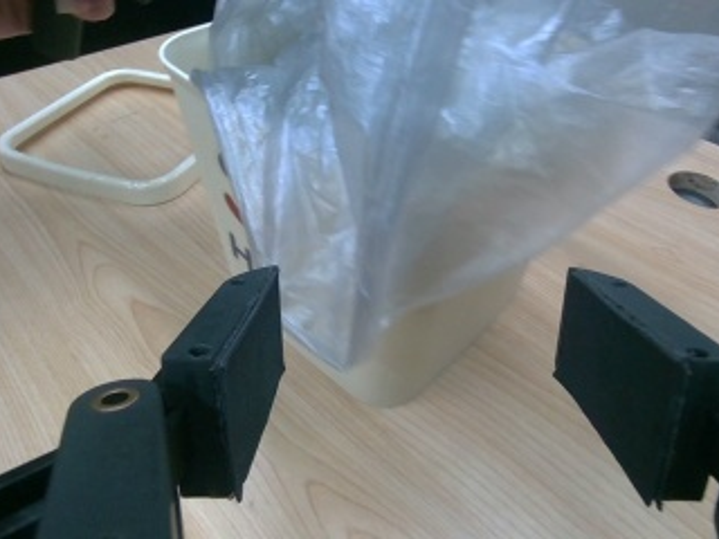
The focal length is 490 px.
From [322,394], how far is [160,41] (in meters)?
0.486

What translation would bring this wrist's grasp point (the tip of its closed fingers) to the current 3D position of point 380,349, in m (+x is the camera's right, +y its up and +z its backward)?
(-0.004, -0.029, -0.105)

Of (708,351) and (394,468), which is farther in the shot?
(394,468)

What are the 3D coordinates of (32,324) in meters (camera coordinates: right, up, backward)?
(-0.186, -0.031, -0.284)

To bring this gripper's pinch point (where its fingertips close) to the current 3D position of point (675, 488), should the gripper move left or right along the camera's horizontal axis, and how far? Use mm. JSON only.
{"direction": "right", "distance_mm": 34}

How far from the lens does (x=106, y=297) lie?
298 mm

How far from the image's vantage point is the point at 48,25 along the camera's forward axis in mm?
279

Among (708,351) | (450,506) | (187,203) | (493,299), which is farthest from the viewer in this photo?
(187,203)

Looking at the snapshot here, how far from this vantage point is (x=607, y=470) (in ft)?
0.750

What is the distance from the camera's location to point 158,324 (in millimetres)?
285

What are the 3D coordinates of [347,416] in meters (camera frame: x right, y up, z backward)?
(-0.006, -0.074, -0.247)

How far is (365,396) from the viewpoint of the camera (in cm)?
24.8

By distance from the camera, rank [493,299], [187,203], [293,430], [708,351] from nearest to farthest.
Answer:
[708,351] < [293,430] < [493,299] < [187,203]

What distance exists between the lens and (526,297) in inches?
11.94

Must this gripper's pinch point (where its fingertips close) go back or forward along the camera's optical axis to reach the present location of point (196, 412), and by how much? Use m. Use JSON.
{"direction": "back", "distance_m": 0.048}

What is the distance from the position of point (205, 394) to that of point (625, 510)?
228 millimetres

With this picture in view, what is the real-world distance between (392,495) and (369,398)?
4.7cm

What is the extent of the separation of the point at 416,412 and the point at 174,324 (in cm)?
14.6

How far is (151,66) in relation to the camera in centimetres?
51.2

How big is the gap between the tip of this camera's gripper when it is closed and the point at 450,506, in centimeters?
14.8

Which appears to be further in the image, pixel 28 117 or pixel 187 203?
pixel 28 117

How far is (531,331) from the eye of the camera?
0.285 m

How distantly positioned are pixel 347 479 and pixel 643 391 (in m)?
0.177

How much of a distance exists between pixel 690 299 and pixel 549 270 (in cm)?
9.0

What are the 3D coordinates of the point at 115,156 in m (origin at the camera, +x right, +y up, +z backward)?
(-0.195, 0.091, -0.397)

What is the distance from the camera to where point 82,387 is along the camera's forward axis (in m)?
0.257
